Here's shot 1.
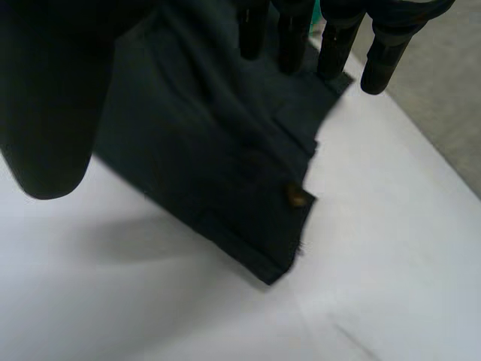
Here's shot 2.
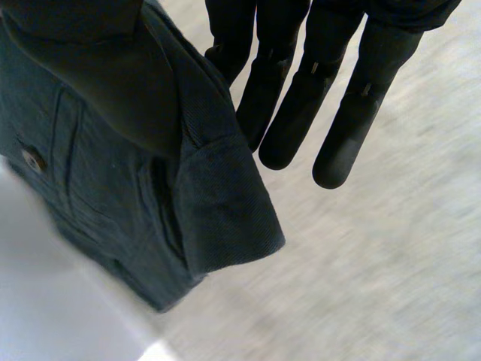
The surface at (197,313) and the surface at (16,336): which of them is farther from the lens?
surface at (197,313)
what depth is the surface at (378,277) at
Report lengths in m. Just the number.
0.495
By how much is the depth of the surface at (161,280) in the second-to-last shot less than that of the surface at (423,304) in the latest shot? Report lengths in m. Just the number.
0.233
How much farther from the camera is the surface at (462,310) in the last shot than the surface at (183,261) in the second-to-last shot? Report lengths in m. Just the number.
0.210
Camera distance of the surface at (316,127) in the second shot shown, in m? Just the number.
0.520
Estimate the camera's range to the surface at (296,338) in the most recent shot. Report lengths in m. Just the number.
0.504
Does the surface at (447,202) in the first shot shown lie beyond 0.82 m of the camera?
No.
